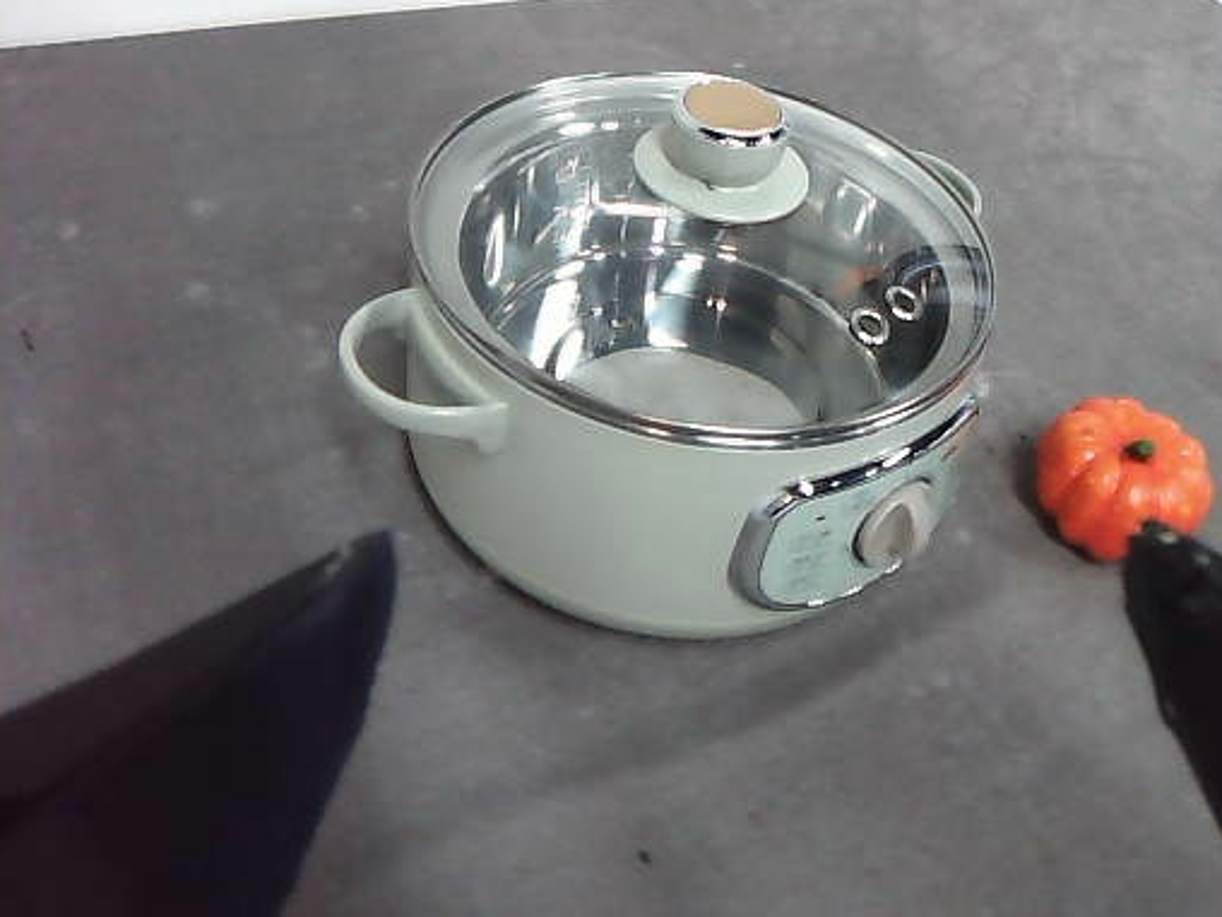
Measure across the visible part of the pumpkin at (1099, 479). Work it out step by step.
Physical size: about 7.9 cm
Edges: (1040, 500), (1201, 445)
Size in pixels = sqrt((1201 - 1040)^2 + (500 - 445)^2) = 170 px
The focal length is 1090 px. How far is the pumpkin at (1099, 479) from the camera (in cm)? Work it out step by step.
Distance = focal length * physical size / size in pixels = 1090 * 7.9 / 170 = 50.7 cm
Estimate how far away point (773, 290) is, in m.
0.545
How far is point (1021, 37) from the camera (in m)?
0.968
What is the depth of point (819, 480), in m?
0.379
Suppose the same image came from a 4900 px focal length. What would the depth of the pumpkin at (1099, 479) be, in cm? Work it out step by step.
Distance = focal length * physical size / size in pixels = 4900 * 7.9 / 170 = 227.7 cm
